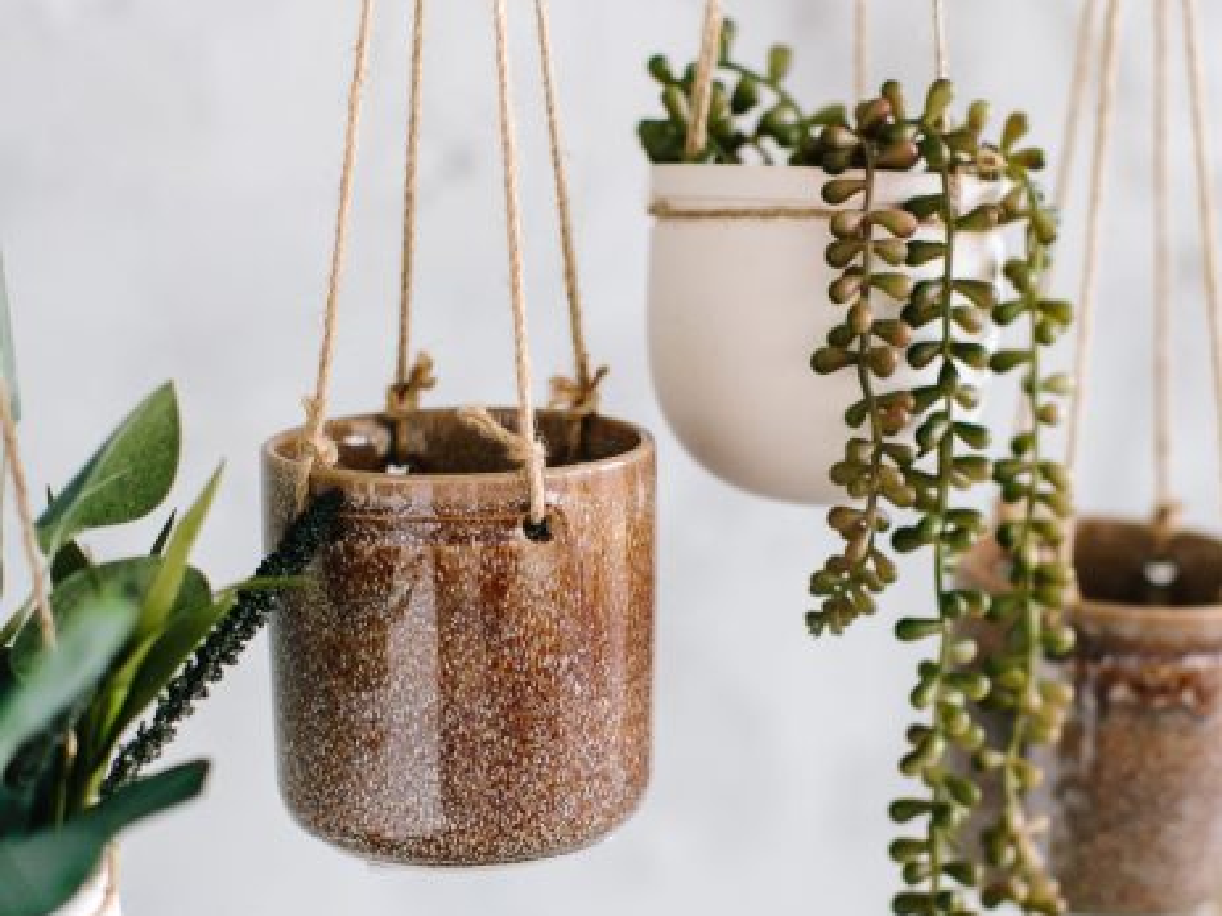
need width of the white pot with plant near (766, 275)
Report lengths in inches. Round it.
4in

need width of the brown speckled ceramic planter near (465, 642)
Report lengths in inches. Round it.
4in

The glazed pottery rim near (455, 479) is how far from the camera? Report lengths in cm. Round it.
75cm

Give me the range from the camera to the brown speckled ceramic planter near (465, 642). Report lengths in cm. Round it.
76cm

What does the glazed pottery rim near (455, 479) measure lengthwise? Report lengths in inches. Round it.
5in

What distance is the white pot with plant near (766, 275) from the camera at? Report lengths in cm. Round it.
82cm

